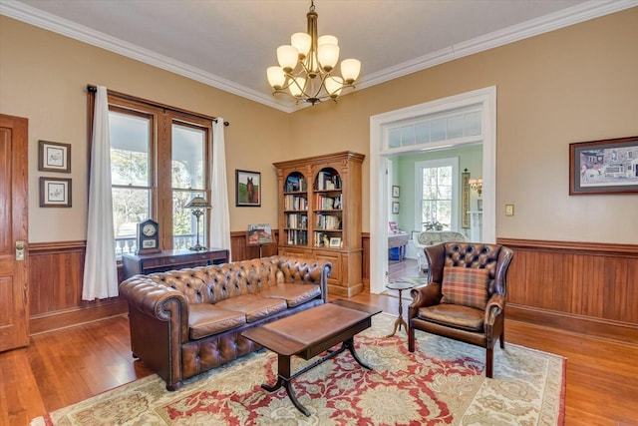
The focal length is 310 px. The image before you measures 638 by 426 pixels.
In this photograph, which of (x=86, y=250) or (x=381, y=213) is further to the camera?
(x=381, y=213)

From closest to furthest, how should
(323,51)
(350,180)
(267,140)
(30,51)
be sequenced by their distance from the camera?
(323,51)
(30,51)
(350,180)
(267,140)

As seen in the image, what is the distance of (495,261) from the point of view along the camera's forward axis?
3072mm

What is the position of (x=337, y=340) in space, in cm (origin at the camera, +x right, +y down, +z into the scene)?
(13, 93, 229)

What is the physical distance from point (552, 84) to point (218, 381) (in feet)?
15.0

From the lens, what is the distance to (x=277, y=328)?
2.29m

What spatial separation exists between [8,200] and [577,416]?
5.03m

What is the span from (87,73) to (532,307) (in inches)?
236

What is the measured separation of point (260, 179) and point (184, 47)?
236 centimetres

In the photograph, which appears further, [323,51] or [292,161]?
[292,161]

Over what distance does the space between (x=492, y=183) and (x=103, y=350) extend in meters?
4.69

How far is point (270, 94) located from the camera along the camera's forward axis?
573cm

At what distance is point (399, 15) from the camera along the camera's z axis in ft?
11.4

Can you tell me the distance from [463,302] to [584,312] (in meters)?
1.56

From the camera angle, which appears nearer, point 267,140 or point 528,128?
point 528,128

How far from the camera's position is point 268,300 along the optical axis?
3115mm

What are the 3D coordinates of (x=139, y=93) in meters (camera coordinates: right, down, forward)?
(-2.41, -1.60, 4.21)

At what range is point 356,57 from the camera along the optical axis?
4.39 metres

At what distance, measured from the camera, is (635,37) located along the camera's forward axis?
123 inches

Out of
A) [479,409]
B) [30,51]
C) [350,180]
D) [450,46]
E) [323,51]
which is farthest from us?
[350,180]

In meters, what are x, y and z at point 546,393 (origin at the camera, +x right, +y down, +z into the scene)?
(1.64, 1.30, 2.26)

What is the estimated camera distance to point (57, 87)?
140 inches

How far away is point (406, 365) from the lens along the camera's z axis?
2682 millimetres
